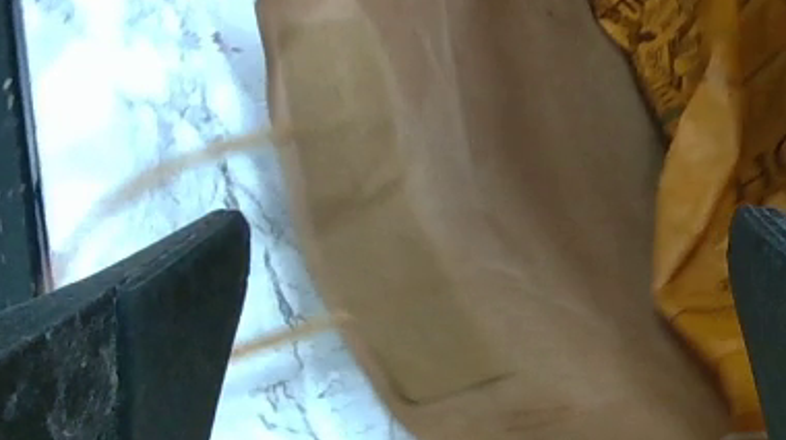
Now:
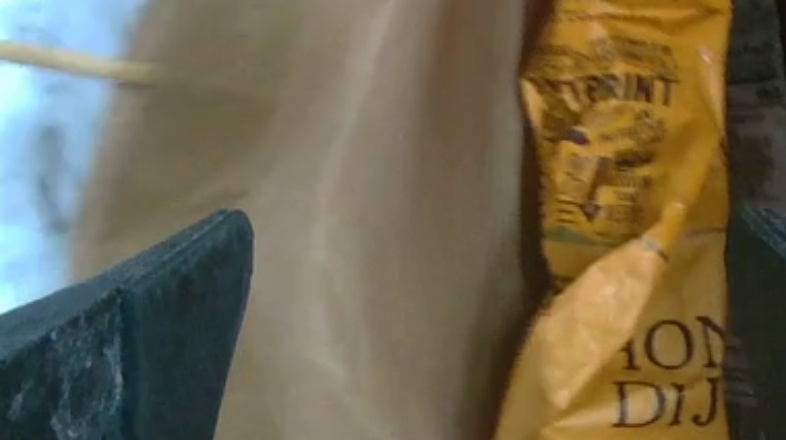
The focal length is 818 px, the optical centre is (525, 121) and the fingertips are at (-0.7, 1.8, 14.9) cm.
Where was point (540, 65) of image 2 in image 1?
[598, 1]
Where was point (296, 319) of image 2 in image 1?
[472, 246]
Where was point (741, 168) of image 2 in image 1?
out of view
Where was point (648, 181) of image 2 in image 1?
[699, 36]
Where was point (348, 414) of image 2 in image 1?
[530, 294]
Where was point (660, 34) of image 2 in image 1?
out of view
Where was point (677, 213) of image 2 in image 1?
[724, 46]
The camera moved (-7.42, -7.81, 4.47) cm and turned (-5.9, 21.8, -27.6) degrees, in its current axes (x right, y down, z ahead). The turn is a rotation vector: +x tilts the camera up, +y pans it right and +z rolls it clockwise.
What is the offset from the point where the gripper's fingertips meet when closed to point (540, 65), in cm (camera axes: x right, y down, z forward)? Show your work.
Same point in image 1: (598, 1)
Lens distortion: small
Corrected for the turn = (598, 1) rotated by (5.9, -21.8, 27.6) degrees = (362, -115)
Parallax in y = -115 - 65 = -180 px
Pixels from centre = -115 - 121 = -236 px
Depth = (focal length * move down - pixels from centre * move ahead) / parallax = (818 * (-7.81) - (-236) * 4.47) / (-180) = (-6388.58 - (-1054.92)) / (-180) = -5333.66 / (-180) = 29.6 cm
Right of the camera = (x - centre x) * depth / focal length = (540 - 525) * 29.6 / 818 = 0.5 cm
Down from the camera = (y - centre y) * depth / focal length = (65 - 121) * 29.6 / 818 = -2.0 cm
Offset = (right, down, depth) - fingertips = (0.5, -2.0, 29.6) - (-0.7, 1.8, 14.9) = (1.2, -3.8, 14.7) cm
Between the fingers? no
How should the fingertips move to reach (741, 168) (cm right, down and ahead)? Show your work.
Same point in image 1: out of view, so can't triangulate
Estimated depth ~ 33.7 cm
Right of the camera = (x - centre x) * depth / focal length = (741 - 525) * 33.7 / 818 = 8.9 cm
Down from the camera = (y - centre y) * depth / focal length = (168 - 121) * 33.7 / 818 = 1.9 cm
Offset = (right, down, depth) - fingertips = (8.9, 1.9, 33.7) - (-0.7, 1.8, 14.9) = (9.6, 0.1, 18.8) cm
Between the fingers? no
